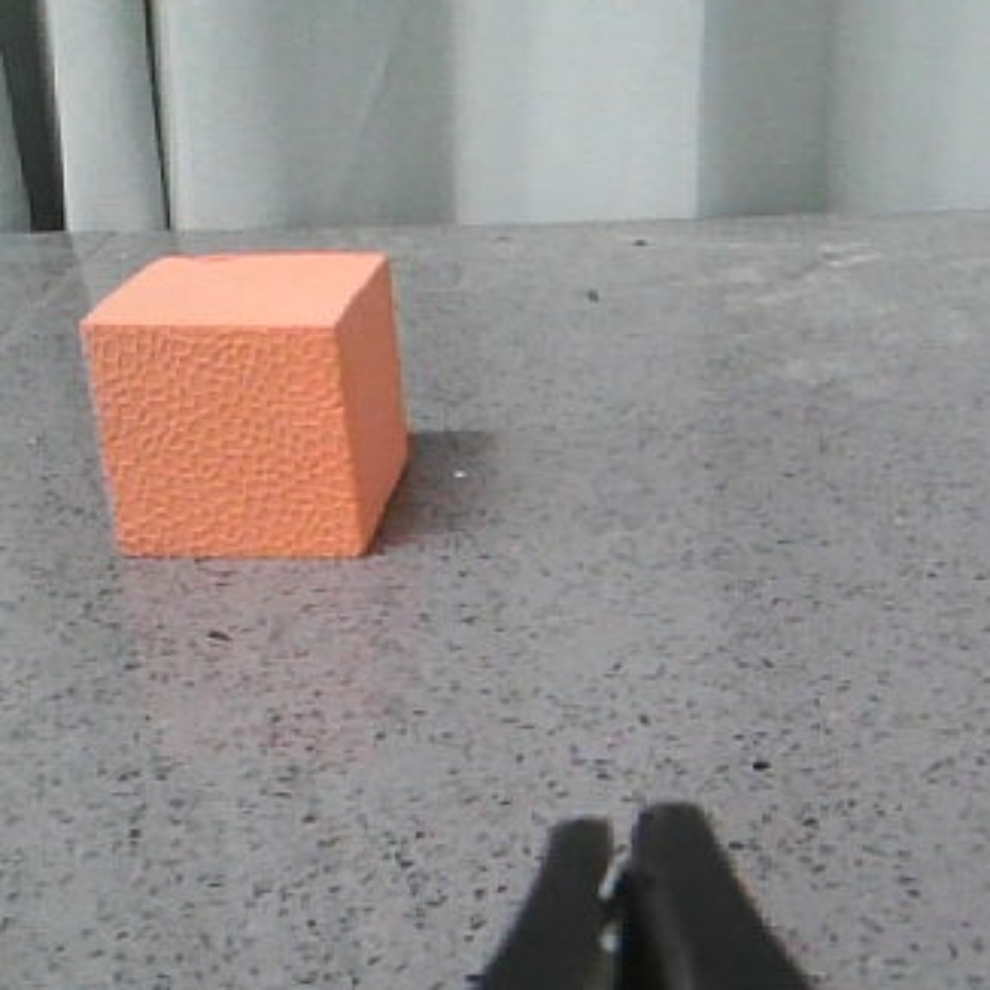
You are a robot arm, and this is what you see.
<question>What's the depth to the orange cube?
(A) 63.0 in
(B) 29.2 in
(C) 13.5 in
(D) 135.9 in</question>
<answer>C</answer>
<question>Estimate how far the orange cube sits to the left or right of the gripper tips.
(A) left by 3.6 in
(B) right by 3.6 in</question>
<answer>A</answer>
